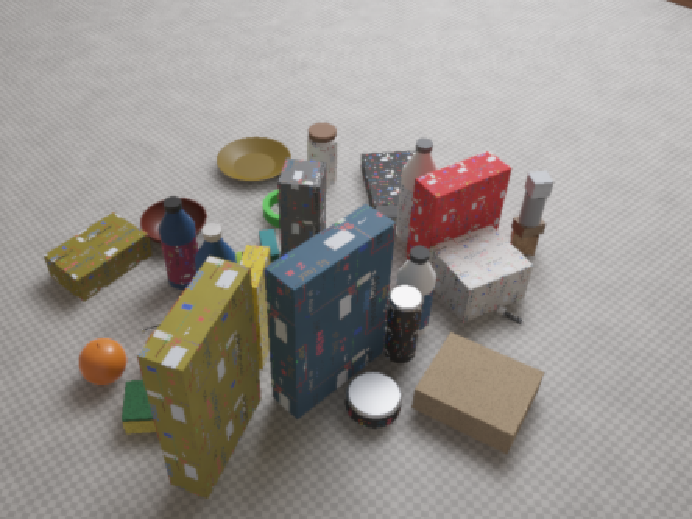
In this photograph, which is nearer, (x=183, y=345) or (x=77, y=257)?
(x=183, y=345)

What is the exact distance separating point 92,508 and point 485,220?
0.81 metres

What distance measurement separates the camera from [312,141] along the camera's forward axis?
1454 mm

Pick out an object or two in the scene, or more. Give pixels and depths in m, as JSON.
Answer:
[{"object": "can", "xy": [402, 323], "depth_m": 1.129}, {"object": "cylinder", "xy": [532, 211], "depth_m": 1.327}, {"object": "box", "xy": [98, 256], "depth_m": 1.280}]

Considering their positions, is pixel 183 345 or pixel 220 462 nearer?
pixel 183 345

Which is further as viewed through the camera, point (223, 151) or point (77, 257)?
point (223, 151)

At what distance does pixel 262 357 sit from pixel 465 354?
31.9 centimetres

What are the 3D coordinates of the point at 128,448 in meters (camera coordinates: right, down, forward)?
(-0.324, 0.281, 1.065)

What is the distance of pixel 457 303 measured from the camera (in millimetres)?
1265

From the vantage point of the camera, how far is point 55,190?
1501 millimetres

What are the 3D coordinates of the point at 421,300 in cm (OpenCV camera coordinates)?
(11.4, 6.2, 112.3)

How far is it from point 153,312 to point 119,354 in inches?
5.99

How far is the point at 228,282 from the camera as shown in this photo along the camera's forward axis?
916mm

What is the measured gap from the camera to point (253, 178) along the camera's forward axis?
1541 millimetres

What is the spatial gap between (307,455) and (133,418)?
264 millimetres

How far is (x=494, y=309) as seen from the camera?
4.241 ft

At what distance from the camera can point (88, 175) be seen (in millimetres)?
1543

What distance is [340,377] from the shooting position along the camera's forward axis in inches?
45.18
